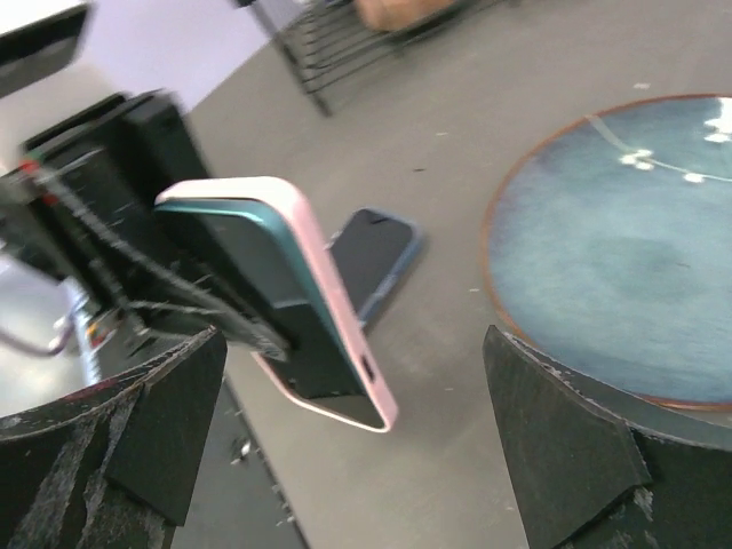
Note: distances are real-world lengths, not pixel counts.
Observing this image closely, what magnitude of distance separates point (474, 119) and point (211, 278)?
30.1cm

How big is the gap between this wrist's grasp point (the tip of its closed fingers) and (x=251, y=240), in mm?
53

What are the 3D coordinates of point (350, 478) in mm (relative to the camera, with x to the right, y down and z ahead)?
(-10, 129, 287)

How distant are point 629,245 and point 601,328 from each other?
6.1cm

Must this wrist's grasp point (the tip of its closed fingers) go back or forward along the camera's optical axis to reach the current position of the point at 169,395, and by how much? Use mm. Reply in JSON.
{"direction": "back", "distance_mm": 45}

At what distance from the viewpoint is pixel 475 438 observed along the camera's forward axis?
0.267 meters

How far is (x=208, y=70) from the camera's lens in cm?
68.8

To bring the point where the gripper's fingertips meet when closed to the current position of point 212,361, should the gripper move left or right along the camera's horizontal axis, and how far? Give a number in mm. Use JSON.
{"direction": "left", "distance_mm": 42}

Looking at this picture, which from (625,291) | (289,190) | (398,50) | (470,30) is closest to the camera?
(289,190)

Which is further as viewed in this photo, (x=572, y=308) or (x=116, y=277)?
(x=572, y=308)

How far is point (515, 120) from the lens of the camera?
14.96 inches

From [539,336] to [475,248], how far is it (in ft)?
0.318

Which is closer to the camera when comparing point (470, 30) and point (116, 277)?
point (116, 277)

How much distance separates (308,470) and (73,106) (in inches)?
9.72

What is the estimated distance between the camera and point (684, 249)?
261mm

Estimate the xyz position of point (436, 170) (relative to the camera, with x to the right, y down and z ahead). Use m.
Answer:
(0.061, -0.093, 0.390)

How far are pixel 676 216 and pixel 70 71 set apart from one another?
33.3 centimetres

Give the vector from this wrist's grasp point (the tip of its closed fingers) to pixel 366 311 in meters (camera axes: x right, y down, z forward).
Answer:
(0.004, 0.005, 0.186)

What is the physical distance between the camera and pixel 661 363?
0.230m

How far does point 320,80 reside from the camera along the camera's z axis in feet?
1.783

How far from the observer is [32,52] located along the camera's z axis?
0.154 metres

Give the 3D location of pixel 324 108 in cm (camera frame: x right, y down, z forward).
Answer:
(-4.7, -19.1, 50.1)

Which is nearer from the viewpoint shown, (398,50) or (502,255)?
(502,255)

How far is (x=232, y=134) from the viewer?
574 mm

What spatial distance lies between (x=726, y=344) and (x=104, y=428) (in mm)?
272

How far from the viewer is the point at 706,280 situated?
0.812ft

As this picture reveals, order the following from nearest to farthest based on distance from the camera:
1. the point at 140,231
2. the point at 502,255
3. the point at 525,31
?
the point at 140,231
the point at 502,255
the point at 525,31
